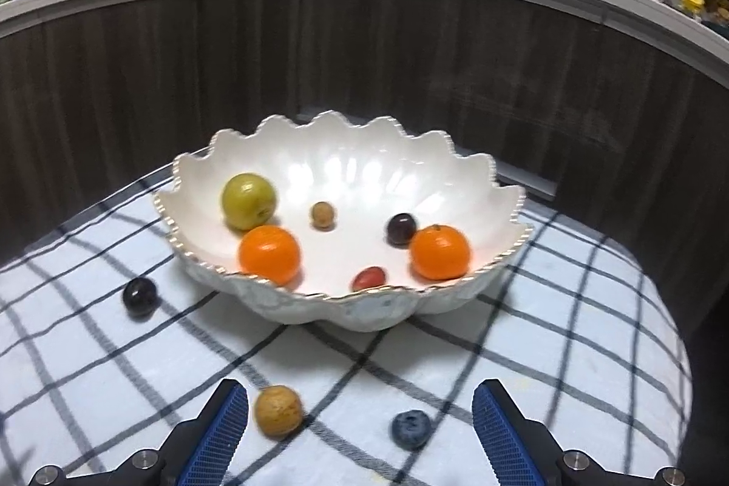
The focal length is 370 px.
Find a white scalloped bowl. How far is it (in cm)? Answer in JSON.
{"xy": [373, 171], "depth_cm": 38.0}
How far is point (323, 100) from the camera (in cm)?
75.1
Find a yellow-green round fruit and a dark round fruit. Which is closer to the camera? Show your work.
Yellow-green round fruit: pixel (249, 198), depth ≈ 28.2 cm
Dark round fruit: pixel (410, 429), depth ≈ 18.0 cm
Comparison: 18.0 < 28.2
Answer: dark round fruit
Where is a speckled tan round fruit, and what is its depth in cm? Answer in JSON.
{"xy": [279, 412], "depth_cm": 17.5}
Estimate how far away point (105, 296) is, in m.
0.24
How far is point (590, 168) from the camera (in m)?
0.54
